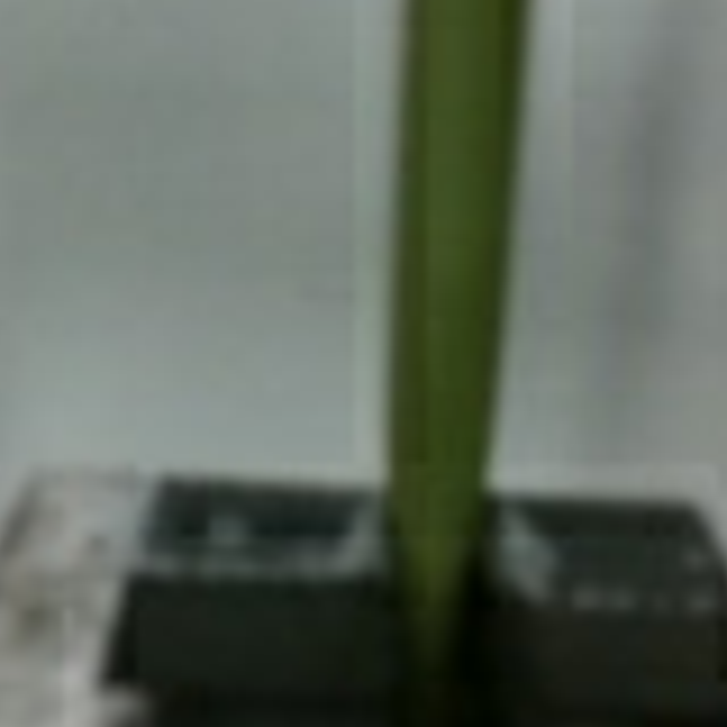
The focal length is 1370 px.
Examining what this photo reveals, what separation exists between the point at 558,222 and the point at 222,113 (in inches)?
2.04

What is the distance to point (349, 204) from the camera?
20.3 cm

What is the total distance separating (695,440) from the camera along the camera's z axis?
0.718 ft

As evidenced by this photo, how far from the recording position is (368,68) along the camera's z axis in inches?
7.68

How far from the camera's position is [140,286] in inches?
8.17

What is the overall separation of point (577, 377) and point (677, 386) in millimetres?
16

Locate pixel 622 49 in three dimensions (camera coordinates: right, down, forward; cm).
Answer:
(3.6, -4.4, 19.5)

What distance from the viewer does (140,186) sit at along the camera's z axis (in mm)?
202

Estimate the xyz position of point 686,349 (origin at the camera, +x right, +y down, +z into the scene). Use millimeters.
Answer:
(50, -2, 213)

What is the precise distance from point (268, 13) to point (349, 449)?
68 millimetres

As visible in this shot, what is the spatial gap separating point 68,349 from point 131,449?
0.019 metres

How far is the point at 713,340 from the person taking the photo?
0.696 feet

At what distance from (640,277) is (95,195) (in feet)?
0.269

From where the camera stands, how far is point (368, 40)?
0.636ft

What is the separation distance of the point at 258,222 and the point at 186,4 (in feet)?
0.106

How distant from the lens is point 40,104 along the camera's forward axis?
0.646ft

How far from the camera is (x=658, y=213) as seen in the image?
8.04 inches

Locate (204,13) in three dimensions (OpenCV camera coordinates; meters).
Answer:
(-0.022, -0.048, 0.192)
